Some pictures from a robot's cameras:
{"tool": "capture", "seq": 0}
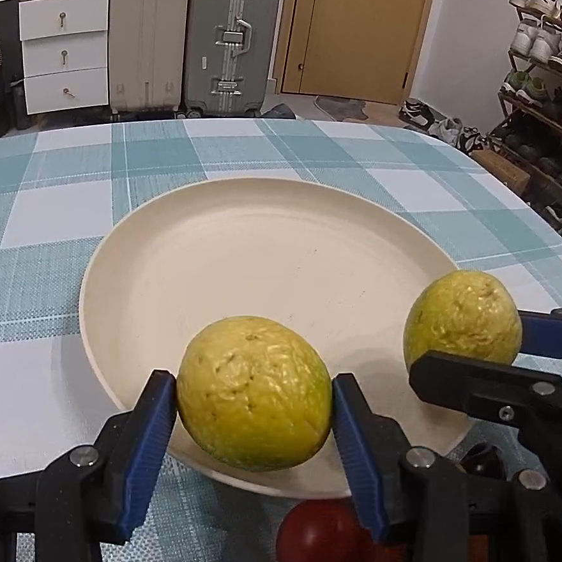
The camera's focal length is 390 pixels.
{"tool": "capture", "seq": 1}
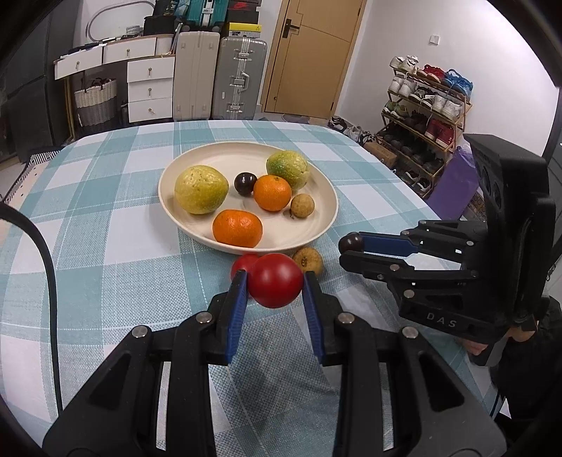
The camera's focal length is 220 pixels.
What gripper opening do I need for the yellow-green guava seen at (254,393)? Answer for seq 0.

4.7cm wide.

